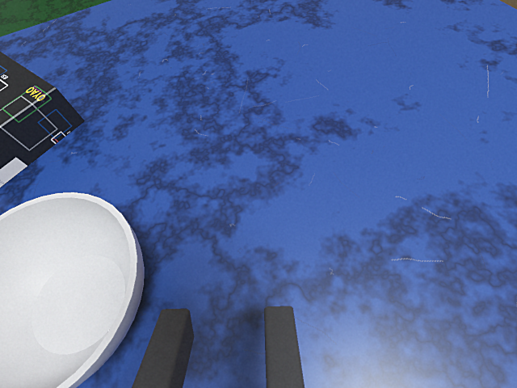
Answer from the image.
sideways move to the bowl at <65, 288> (mm; count right as positive):
-99
the bowl forward distance from tips along the gripper's pointing direction (mm):
47
remaining end effector advance to the point at <185, 192> (mm):
97
the point at <146, 158> horizontal side vs hand:
left
